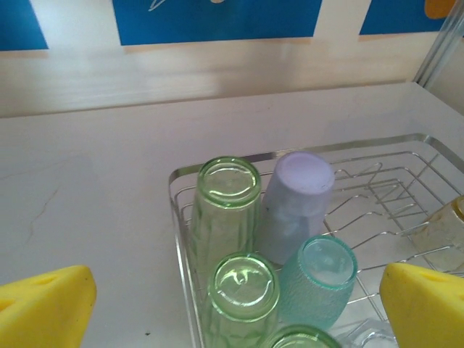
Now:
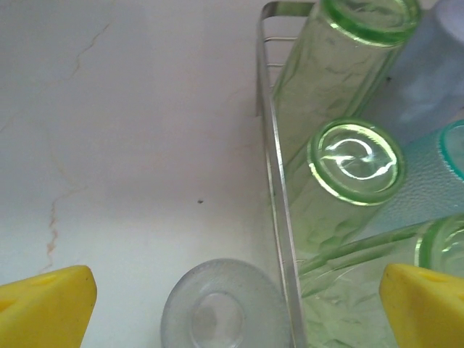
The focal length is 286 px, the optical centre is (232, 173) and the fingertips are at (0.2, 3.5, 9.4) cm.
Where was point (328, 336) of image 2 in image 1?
out of view
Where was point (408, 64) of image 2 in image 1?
[272, 200]
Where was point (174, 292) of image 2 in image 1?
out of view
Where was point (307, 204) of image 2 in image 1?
[218, 327]
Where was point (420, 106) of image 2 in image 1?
[290, 224]
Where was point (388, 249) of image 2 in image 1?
out of view
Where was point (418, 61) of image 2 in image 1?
[276, 199]
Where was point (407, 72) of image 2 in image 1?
[273, 205]
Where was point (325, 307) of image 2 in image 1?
out of view
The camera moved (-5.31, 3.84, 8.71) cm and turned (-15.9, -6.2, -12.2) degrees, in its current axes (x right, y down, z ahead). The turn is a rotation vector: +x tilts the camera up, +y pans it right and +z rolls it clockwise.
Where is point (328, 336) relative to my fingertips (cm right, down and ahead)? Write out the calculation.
Same point in image 1: out of view, so can't triangulate
Depth by eye ≈ 16.3 cm
Right of the camera ≈ 5.6 cm
Down from the camera ≈ 9.4 cm
From the fingertips = (right, down, depth) − fingertips = (5.6, 9.4, 16.3) − (0.2, 3.5, 9.4) = (5.4, 5.9, 6.9) cm
Between the fingers? no
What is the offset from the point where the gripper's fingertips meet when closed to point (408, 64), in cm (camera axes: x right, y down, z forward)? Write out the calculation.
Same point in image 1: (272, 200)
Lens distortion: small
With the camera's turn undone = (272, 200) rotated by (15.9, 6.2, 12.2) degrees = (306, 132)
Shift in x = 306 − 408 = -102 px
Pixels from centre = 306 − 232 = 74 px
Depth = (focal length × move right − pixels from centre × move ahead) ÷ shift = (286 × (-5.31) − 74 × 8.71) ÷ (-102) = (-1518.66 − 644.54) ÷ (-102) = -2163.2 ÷ (-102) = 21.2 cm
Right of the camera ≈ 13.2 cm
Down from the camera ≈ -8.2 cm
From the fingertips = (right, down, depth) − fingertips = (13.2, -8.2, 21.2) − (0.2, 3.5, 9.4) = (13.0, -11.7, 11.8) cm
Between the fingers? no
